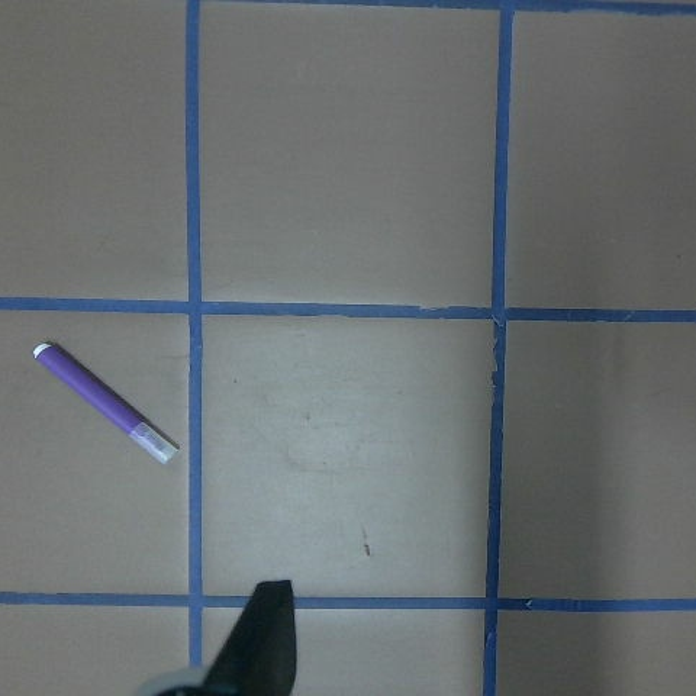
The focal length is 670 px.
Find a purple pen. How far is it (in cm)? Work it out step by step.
Position in the image: (51, 355)
Opposite edges: (39, 345), (171, 456)
Size in pixels = sqrt((171 - 39)**2 + (456 - 345)**2) = 172 px
True size ~ 13.3 cm
Depth = focal length * true size / size in pixels = 670 * 13.3 / 172 = 51.8 cm
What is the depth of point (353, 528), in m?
0.55
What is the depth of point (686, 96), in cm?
52.9
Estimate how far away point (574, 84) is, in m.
0.53
